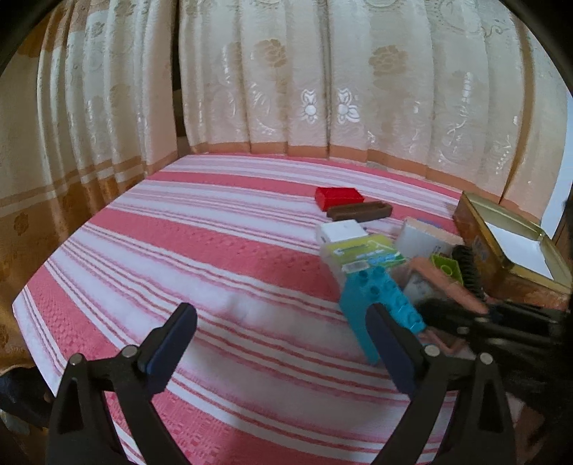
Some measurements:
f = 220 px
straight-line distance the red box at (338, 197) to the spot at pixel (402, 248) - 0.110 m
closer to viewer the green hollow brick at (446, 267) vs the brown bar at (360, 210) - the green hollow brick
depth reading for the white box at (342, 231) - 0.224 m
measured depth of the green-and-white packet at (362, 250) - 0.193 m
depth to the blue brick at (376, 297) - 0.134 m
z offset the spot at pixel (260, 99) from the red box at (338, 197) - 0.141 m
